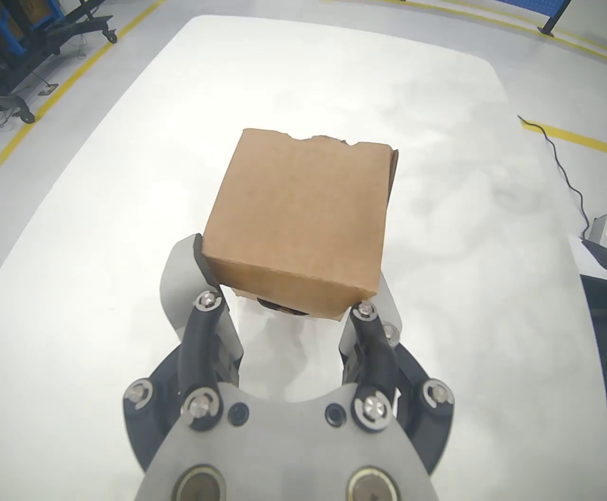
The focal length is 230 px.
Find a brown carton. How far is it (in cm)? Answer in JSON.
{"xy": [294, 234], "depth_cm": 10.0}
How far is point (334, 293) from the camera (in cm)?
9.6
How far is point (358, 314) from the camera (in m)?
0.088
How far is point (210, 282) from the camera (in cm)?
9.4
